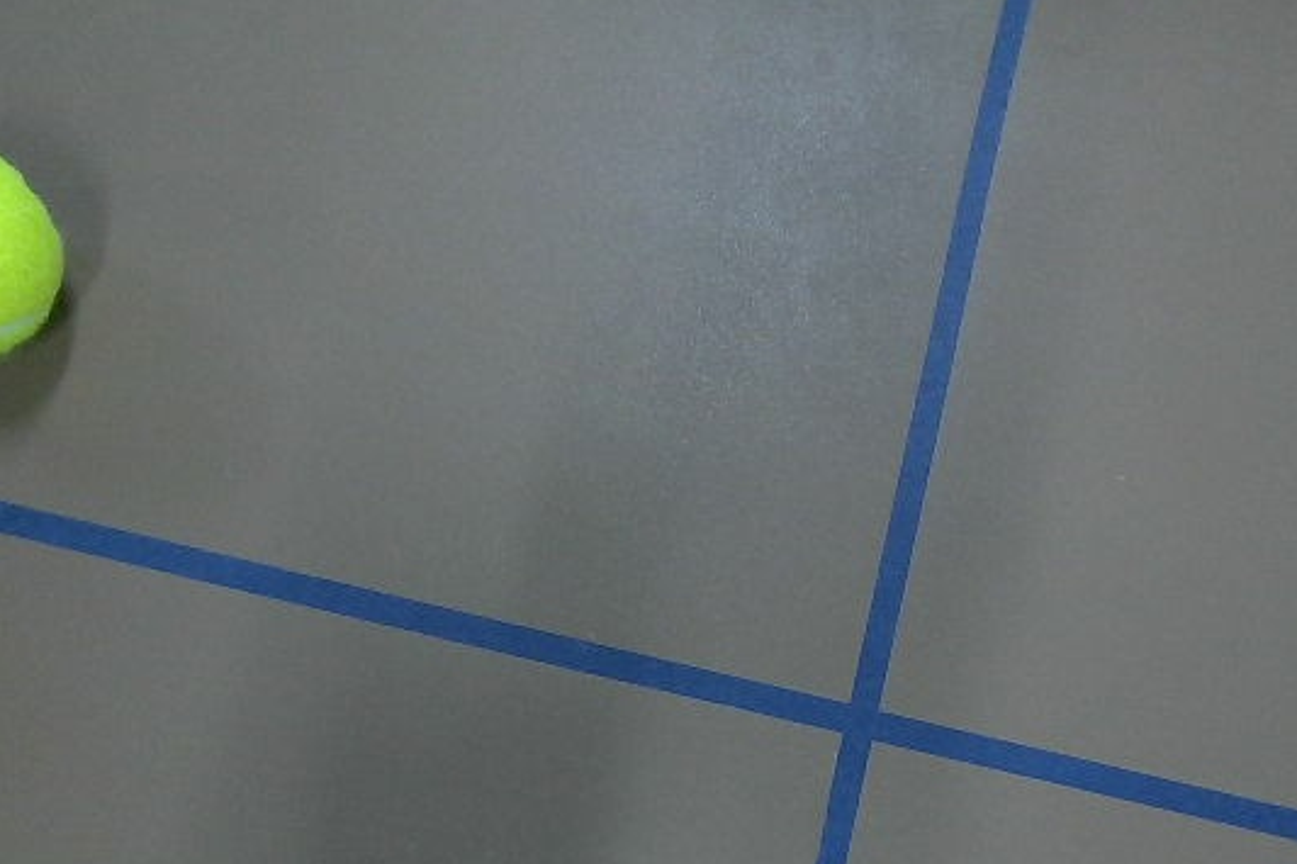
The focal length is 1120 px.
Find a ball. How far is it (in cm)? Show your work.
Location: (8, 237)
Edges: (9, 166), (9, 349)
Span in the image = 349 − 166 = 183 px
True span ≈ 5.3 cm
Depth = focal length × true span / span in the image = 1120 × 5.3 / 183 = 32.4 cm
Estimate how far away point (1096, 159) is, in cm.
41.3
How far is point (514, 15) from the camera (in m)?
0.404
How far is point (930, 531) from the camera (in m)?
0.386
